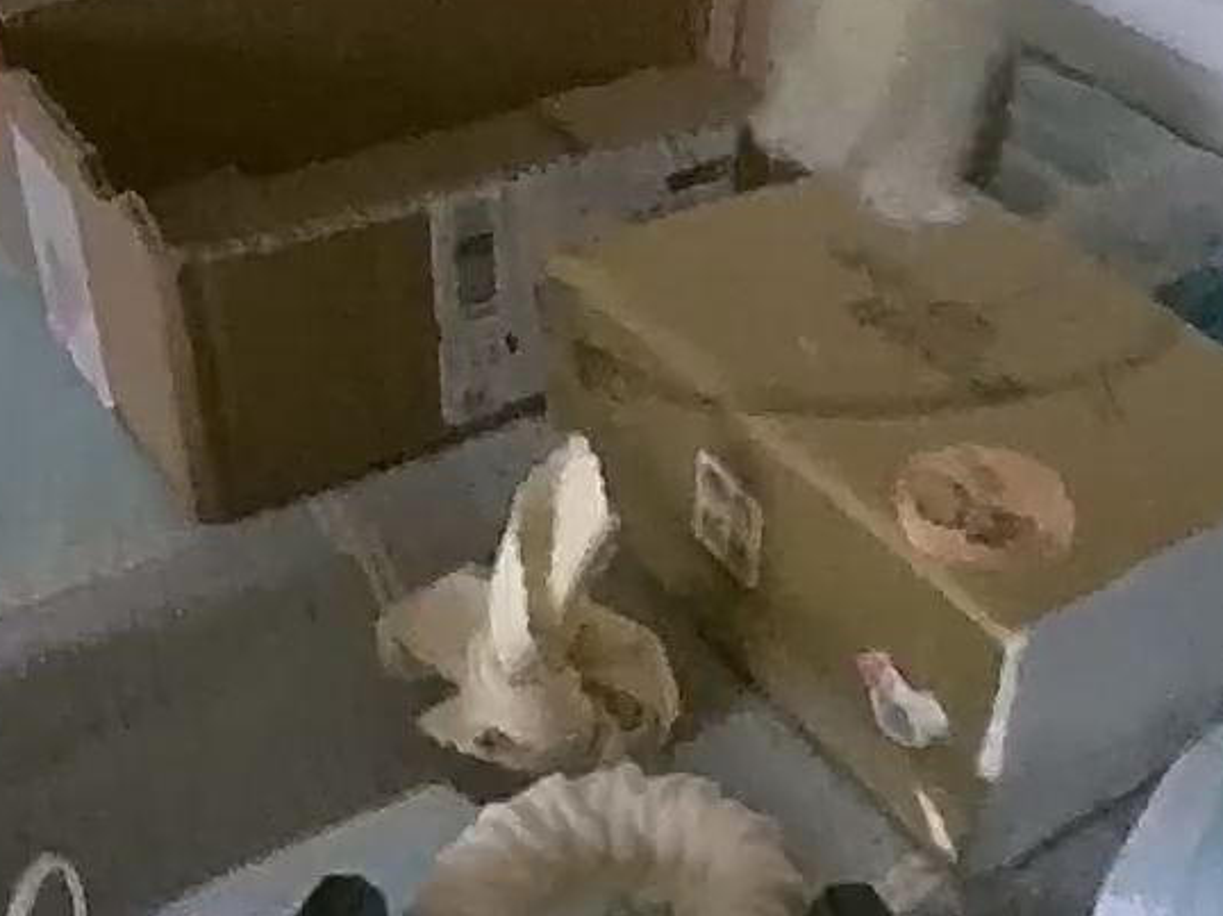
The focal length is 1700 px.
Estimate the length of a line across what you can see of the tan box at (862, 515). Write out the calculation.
Real size ≈ 10.6 cm
Endpoints: (729, 658), (1097, 264)
Size in the image = √((1097 − 729)² + (658 − 264)²) = 539 px
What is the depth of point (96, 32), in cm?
40.5
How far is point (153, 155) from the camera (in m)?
0.43
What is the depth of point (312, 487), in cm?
36.2
